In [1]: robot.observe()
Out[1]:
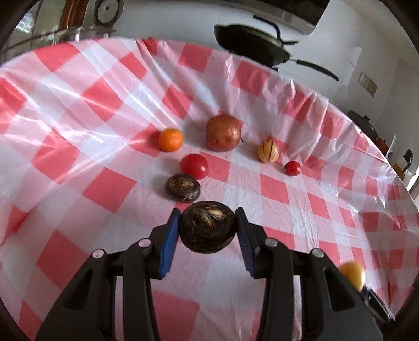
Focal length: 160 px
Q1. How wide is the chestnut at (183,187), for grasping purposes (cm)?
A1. 4.1

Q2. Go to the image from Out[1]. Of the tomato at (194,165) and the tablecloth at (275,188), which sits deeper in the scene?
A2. tablecloth

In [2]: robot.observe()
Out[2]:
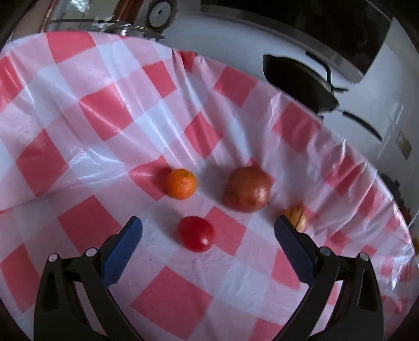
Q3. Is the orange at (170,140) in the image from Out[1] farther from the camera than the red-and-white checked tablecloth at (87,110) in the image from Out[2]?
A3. Yes.

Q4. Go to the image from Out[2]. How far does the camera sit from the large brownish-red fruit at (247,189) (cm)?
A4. 19.8

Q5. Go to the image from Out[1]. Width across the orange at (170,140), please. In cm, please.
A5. 4.1

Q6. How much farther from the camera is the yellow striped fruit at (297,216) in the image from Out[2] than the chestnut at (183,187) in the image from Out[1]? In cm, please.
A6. 3.1

